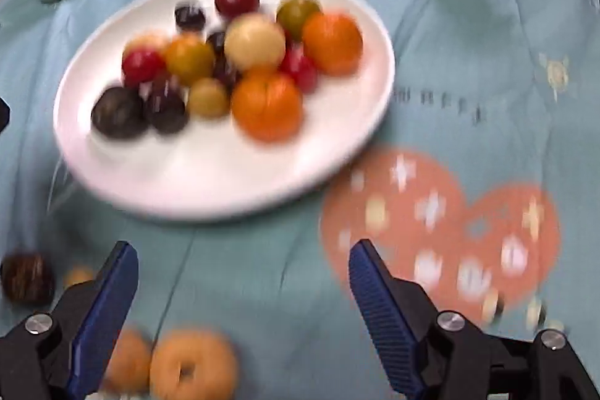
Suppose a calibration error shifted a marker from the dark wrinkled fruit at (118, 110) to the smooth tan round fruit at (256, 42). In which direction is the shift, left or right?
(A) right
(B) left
(A)
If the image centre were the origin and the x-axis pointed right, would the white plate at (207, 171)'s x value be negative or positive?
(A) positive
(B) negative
(B)
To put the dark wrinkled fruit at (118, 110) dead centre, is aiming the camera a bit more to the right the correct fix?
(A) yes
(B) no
(B)
